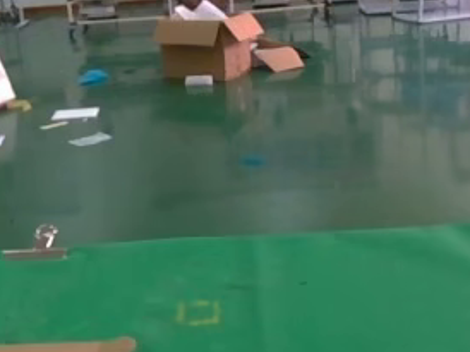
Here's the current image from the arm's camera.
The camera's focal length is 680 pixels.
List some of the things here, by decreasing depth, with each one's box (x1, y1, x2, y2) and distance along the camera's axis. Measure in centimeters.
brown cardboard box: [154, 14, 262, 81], 437.9 cm
metal binder clip: [3, 225, 67, 259], 79.8 cm

